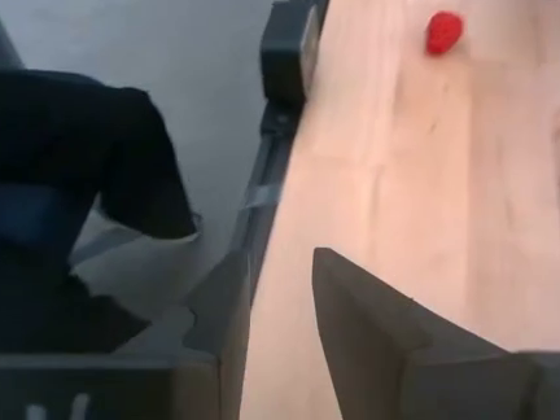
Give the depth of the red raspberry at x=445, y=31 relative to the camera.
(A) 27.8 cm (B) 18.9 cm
A
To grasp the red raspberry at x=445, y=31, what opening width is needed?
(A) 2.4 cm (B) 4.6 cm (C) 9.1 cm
A
